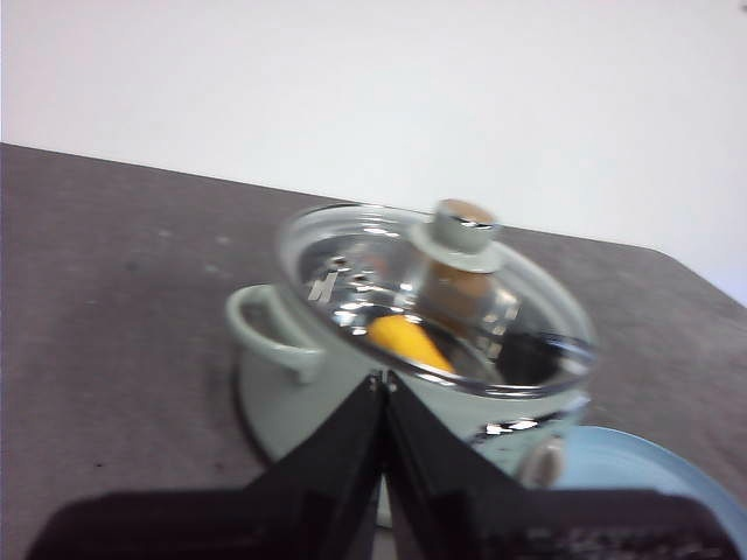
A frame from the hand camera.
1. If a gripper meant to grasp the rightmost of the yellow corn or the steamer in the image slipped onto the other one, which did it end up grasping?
The steamer.
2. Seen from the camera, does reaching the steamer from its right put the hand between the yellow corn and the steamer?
Yes.
